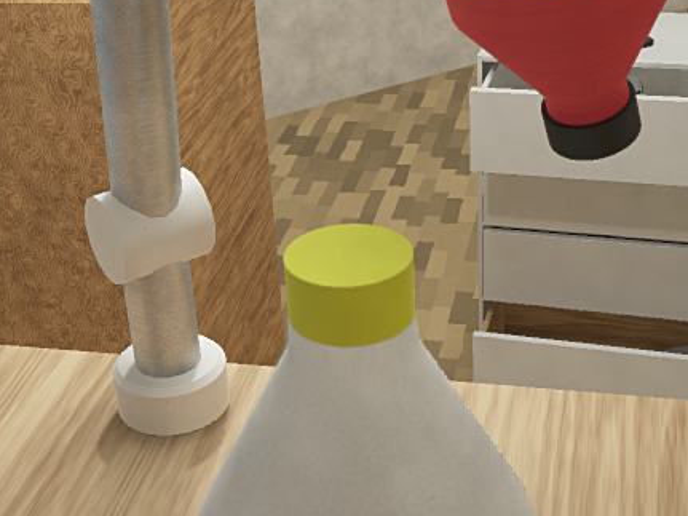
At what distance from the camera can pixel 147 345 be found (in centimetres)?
73.9

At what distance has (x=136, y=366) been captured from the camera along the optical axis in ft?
2.488

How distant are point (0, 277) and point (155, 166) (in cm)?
98.2

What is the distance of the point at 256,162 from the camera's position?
2.048 meters

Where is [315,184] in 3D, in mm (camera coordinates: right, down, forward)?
(-65, -164, 2857)

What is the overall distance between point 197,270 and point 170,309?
1.060m

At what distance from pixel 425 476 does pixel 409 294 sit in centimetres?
4.3

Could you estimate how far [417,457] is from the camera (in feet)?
0.979

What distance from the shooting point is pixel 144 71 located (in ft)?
2.125

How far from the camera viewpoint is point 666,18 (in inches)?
71.19

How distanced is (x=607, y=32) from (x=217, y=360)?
1.458 ft

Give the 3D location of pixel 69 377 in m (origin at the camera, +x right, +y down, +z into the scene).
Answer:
(-0.177, 0.077, 0.816)

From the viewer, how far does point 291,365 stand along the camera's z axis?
0.996 ft

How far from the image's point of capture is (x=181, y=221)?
70.4 cm

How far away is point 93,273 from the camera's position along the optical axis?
156.7 cm

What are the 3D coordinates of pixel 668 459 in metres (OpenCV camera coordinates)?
(0.177, 0.110, 0.718)
